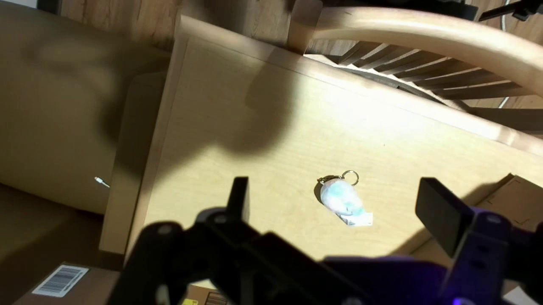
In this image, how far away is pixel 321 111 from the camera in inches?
19.25

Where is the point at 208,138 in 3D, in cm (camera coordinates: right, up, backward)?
(-10.8, 2.5, -51.1)

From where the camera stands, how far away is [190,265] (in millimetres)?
113

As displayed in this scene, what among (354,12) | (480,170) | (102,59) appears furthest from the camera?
(102,59)

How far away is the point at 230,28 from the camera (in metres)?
1.264

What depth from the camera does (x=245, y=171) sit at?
1.722 feet

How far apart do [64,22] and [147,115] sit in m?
0.536

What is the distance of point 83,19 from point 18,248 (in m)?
0.968

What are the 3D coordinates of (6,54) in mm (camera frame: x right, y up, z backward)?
(-699, 261, -814)

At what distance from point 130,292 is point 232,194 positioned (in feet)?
0.202

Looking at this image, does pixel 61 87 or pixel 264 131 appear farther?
pixel 61 87

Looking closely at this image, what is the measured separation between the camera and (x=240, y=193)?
13.5 cm

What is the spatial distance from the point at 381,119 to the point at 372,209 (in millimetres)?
155

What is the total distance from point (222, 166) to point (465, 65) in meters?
0.391

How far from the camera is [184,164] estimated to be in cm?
52.6

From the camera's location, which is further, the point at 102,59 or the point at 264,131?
the point at 102,59

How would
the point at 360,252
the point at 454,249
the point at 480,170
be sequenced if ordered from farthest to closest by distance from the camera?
the point at 360,252, the point at 480,170, the point at 454,249

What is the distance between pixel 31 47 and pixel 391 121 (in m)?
0.904

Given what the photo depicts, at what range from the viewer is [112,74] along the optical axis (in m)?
0.812

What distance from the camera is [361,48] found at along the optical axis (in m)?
0.489

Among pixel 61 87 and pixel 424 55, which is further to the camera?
pixel 61 87

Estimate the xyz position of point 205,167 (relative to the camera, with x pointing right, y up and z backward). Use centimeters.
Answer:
(-11.6, -2.4, -52.6)

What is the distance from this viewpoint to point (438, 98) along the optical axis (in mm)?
666
